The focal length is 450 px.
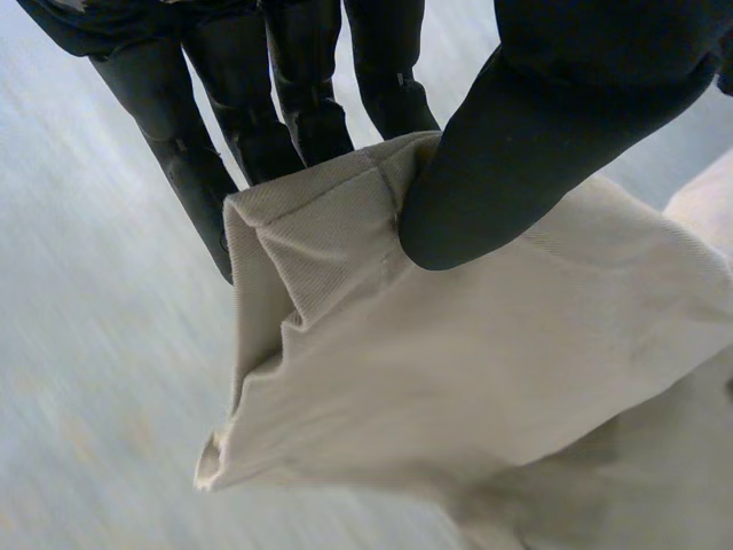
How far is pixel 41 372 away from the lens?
0.54 metres

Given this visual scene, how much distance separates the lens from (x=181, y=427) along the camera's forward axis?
0.55m

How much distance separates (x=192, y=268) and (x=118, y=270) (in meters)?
0.10

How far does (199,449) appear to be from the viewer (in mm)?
545

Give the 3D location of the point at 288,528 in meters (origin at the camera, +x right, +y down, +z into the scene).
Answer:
(-0.095, 0.299, 0.534)

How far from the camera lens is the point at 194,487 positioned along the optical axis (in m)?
0.53

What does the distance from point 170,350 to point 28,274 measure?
0.673ft

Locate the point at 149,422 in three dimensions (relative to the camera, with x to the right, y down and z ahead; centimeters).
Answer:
(-26.6, 17.5, 54.5)

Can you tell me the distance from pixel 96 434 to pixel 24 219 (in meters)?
0.31

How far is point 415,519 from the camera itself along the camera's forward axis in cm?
56.9

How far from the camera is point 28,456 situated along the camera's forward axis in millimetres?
505

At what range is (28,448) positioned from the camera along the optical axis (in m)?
0.51

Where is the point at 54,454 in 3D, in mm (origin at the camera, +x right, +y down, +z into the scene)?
(-360, 202, 511)

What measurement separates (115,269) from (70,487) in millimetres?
266

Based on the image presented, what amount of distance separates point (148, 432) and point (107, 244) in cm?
25.9

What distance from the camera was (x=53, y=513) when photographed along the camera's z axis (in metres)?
0.49

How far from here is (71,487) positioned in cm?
50.3

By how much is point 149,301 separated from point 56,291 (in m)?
0.11
